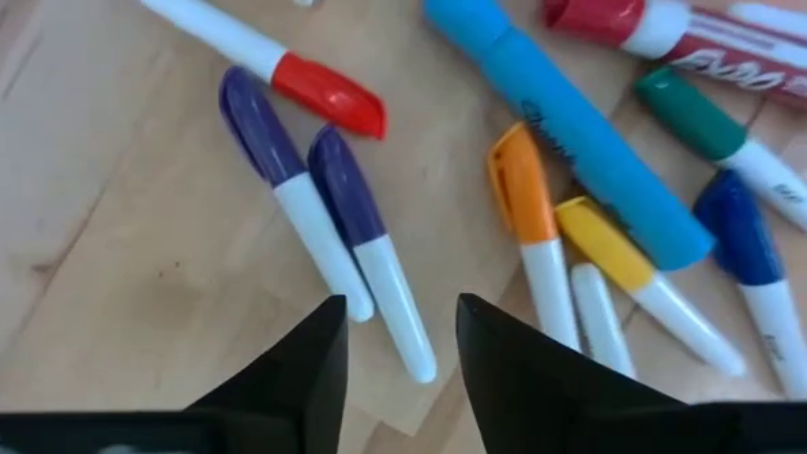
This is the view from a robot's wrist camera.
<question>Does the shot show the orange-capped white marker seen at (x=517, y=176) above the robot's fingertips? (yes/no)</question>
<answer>Yes</answer>
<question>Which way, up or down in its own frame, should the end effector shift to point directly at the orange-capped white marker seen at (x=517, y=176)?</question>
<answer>Up</answer>
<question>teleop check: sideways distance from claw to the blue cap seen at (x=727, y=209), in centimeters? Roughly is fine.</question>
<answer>Right 11cm</answer>
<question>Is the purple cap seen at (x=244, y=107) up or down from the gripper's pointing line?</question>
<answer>Up</answer>
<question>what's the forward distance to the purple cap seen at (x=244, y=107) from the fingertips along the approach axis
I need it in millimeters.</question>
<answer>44mm</answer>
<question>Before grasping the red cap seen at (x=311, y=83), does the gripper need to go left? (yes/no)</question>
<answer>Yes</answer>
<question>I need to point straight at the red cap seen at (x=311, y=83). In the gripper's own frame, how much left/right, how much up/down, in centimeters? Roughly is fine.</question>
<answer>Left 3cm, up 5cm</answer>
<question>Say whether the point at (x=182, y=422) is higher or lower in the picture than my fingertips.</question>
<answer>Lower</answer>
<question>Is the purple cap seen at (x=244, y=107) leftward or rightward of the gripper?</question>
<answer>Left</answer>
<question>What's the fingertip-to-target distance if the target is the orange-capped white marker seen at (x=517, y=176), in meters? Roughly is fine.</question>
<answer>0.06m</answer>
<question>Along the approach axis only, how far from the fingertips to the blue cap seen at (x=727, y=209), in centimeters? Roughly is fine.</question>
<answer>4cm</answer>
